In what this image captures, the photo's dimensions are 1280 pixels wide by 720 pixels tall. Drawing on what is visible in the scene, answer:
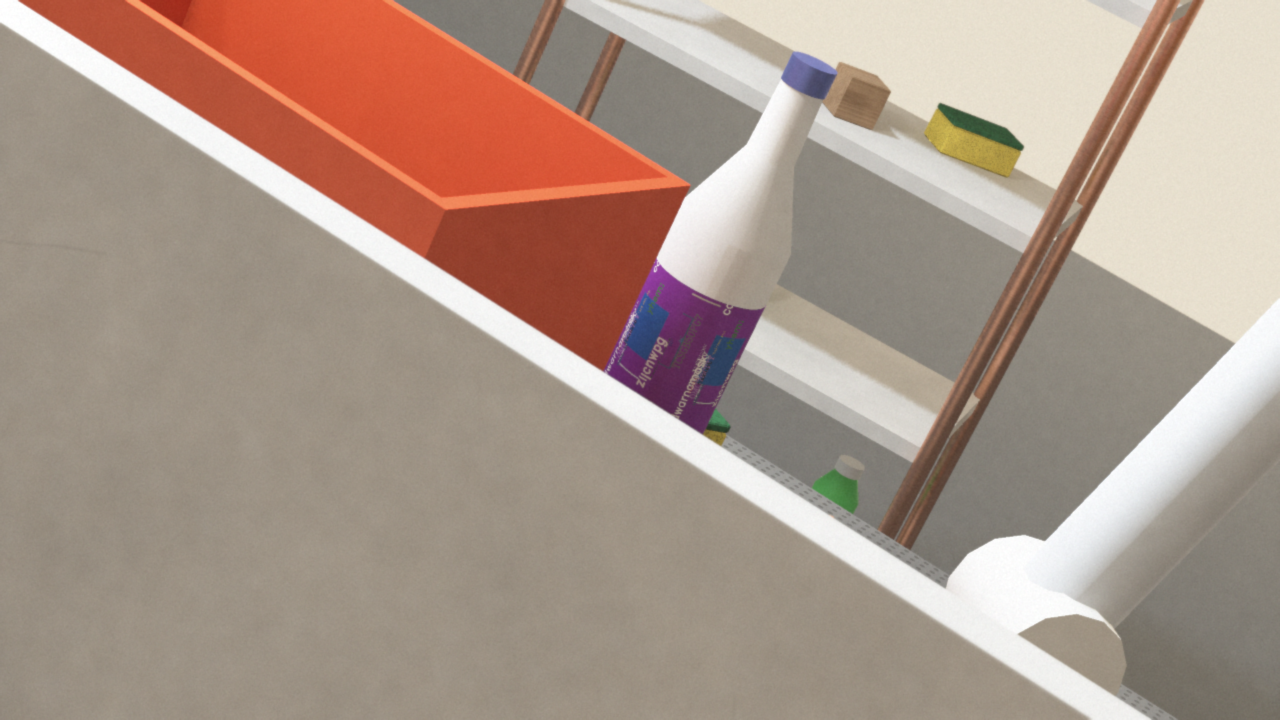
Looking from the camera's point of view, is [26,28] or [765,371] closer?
[26,28]

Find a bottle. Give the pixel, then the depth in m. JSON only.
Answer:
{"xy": [721, 261], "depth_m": 1.462}

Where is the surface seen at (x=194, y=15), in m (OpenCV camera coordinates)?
(-0.288, -0.223, 1.557)

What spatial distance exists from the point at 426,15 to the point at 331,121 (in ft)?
11.99

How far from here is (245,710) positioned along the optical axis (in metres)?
0.66

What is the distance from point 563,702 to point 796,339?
75.93 inches

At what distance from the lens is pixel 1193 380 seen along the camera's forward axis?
5.11 metres

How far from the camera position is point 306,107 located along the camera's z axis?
152.2 centimetres

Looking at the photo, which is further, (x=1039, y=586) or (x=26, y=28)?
(x=1039, y=586)

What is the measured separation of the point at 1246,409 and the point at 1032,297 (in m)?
1.34

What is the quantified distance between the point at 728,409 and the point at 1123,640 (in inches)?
27.37

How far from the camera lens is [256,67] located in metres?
1.54

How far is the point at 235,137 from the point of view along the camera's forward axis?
4.066ft

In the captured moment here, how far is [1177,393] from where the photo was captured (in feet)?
16.28

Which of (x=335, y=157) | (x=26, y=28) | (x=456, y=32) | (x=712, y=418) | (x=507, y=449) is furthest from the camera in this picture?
(x=456, y=32)

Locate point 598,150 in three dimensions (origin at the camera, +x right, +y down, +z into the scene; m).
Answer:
(-0.025, -0.124, 1.423)

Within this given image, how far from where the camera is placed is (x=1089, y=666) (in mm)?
1268

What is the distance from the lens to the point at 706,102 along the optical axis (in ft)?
17.97
